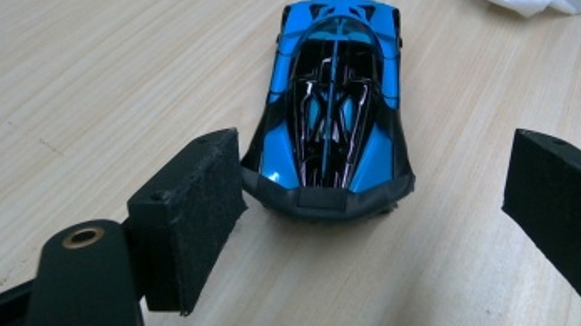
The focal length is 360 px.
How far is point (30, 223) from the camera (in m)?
0.163
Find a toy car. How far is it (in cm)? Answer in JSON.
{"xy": [326, 164], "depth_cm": 14.4}
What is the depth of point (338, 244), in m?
0.154
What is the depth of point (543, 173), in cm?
8.4
